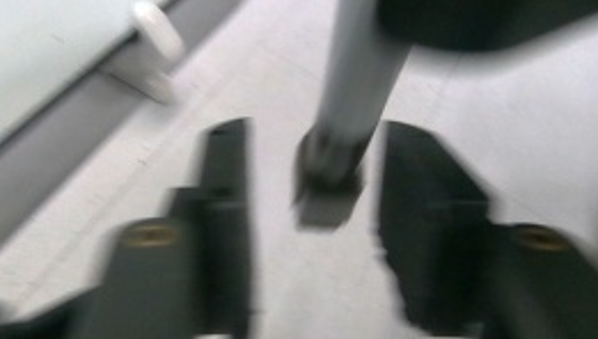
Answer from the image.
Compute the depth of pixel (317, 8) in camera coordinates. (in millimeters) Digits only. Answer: 284
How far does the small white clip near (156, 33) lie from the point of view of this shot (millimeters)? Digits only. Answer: 181
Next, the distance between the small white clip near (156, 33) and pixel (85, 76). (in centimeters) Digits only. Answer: 3.2
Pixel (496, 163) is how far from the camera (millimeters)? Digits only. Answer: 259
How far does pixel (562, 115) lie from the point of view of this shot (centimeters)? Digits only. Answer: 30.8
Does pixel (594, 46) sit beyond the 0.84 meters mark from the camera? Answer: no
